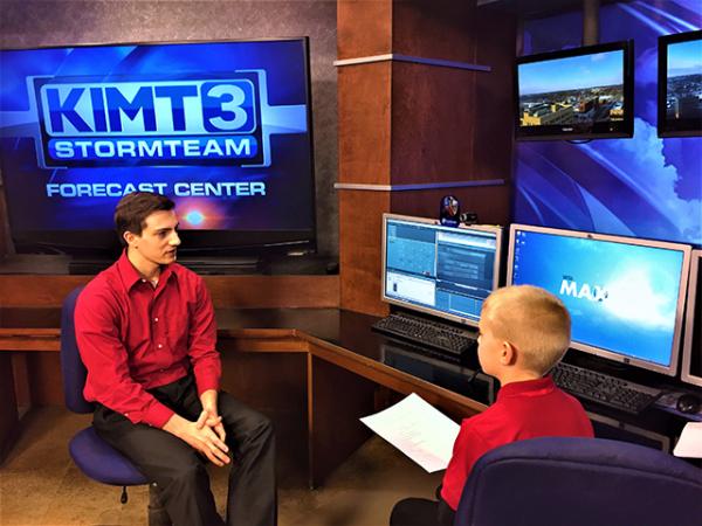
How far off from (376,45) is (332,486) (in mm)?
1786

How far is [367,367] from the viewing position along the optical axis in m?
2.09

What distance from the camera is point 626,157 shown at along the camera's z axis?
2533 millimetres

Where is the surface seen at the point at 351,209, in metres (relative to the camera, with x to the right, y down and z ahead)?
(0.00, -0.23, 2.61)

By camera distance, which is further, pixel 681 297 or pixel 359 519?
pixel 359 519

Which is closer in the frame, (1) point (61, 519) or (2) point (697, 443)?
(2) point (697, 443)

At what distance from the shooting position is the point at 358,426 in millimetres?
2762

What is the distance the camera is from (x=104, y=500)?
244 centimetres

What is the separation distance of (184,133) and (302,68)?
61 centimetres

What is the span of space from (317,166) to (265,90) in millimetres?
545

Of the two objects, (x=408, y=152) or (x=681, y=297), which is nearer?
(x=681, y=297)

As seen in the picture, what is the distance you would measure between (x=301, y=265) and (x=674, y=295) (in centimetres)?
168

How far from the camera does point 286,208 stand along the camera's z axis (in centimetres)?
283

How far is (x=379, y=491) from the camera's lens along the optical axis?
2500 millimetres

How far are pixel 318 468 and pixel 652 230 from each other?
1669mm

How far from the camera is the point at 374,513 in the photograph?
7.73ft

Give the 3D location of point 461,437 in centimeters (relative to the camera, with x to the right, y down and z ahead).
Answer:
(22, 35, 123)

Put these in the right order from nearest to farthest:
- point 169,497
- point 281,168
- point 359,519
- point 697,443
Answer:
point 697,443 < point 169,497 < point 359,519 < point 281,168

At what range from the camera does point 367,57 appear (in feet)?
7.93

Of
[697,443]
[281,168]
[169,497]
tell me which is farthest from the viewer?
[281,168]

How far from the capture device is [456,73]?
2607mm

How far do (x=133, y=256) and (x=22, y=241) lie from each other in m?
1.22

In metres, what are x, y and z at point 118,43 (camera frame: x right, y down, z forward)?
(-1.02, -0.96, 2.70)
